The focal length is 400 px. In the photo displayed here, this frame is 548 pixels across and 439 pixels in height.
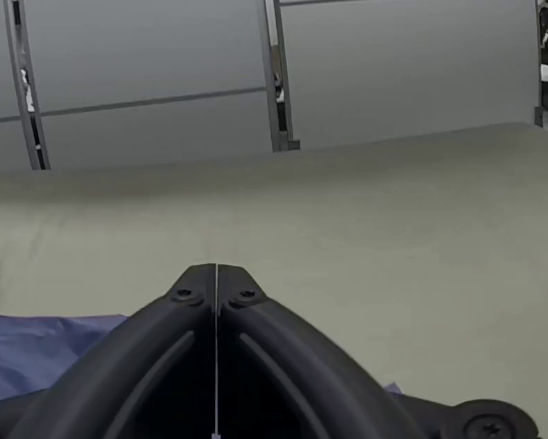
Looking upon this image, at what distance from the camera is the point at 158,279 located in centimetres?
57.6

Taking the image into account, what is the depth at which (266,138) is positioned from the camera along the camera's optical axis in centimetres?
149.8

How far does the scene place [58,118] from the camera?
1.40 meters

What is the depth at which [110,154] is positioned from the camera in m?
1.49

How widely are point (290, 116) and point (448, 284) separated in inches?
42.28

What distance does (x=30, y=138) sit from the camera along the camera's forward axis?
4.659 feet

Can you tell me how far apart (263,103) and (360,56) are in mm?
410

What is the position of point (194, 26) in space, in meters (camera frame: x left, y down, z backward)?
(0.283, -0.693, -1.291)

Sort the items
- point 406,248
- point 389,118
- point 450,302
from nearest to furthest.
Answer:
point 450,302 < point 406,248 < point 389,118

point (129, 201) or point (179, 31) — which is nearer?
point (129, 201)

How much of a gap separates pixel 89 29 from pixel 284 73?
0.78 m

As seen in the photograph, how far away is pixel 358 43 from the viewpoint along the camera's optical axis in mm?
1356

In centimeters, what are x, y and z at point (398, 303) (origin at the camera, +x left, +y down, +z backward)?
(-15.8, 11.2, -49.4)

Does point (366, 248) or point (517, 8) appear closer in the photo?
point (366, 248)

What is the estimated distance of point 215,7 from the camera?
1.27m

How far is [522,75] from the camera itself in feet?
4.82

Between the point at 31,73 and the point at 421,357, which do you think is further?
the point at 31,73

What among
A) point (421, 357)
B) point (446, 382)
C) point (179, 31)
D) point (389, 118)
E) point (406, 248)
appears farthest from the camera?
point (389, 118)

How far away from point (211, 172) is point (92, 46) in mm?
799

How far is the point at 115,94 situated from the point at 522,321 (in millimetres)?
1452

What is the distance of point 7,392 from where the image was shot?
359mm

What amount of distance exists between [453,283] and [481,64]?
1.31 meters

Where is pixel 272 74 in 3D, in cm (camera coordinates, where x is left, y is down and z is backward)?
(-0.3, -52.9, -139.3)
